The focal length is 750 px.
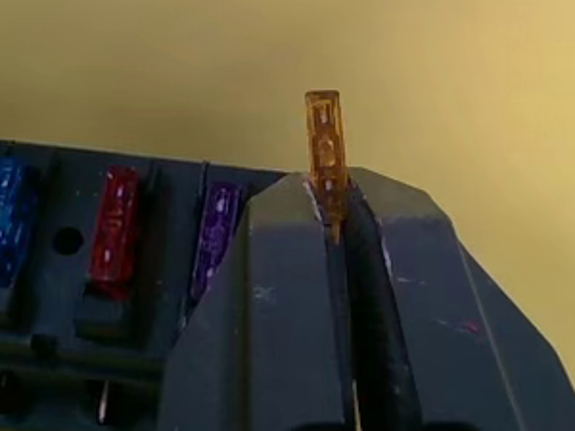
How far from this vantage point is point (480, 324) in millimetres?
69

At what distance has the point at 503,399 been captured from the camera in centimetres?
6.4

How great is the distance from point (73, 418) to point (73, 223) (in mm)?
32

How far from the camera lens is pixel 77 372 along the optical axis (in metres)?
0.11

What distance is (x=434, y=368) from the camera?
64mm

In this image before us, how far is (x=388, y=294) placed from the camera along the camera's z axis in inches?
2.79

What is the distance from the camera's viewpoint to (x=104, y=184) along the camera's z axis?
114 millimetres

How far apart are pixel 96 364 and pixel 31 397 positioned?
0.72 inches

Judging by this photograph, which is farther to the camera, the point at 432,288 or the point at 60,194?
the point at 60,194

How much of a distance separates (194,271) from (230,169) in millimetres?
19

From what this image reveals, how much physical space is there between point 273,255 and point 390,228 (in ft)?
0.04

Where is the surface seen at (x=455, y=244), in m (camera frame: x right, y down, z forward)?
(0.017, 0.003, 0.077)

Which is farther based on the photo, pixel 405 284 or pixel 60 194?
pixel 60 194

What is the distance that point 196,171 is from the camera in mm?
123

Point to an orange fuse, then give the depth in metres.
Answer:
[322,142], 0.105 metres

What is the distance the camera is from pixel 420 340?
66mm

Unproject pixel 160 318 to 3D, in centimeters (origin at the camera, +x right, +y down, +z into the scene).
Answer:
(-1.9, 1.5, 11.1)
